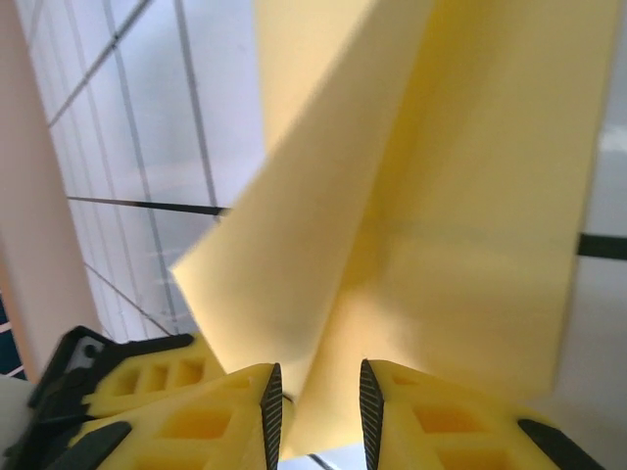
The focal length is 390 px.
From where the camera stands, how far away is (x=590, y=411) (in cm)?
7.1

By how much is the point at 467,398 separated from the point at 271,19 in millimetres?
112

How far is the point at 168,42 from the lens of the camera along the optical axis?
0.174 m

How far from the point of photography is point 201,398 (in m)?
0.072

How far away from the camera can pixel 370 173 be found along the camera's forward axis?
0.311ft

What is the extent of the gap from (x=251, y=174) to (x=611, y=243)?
112 millimetres

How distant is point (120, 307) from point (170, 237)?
24.6cm

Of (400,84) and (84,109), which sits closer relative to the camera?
(400,84)

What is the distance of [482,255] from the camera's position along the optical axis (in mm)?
80

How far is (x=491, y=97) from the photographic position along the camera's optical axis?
0.234 feet

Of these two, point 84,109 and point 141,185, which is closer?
point 141,185

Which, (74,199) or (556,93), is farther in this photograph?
(74,199)

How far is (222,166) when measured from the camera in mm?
160

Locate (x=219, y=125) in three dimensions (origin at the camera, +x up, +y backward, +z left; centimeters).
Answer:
(4.5, -15.4, 3.7)

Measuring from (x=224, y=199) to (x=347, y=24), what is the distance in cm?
9.4

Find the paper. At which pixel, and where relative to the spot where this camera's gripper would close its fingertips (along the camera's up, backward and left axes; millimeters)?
(441, 196), offset (44, 9, -26)

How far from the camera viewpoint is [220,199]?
6.66 inches

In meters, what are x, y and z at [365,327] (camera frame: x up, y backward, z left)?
(-0.026, -0.114, -0.016)
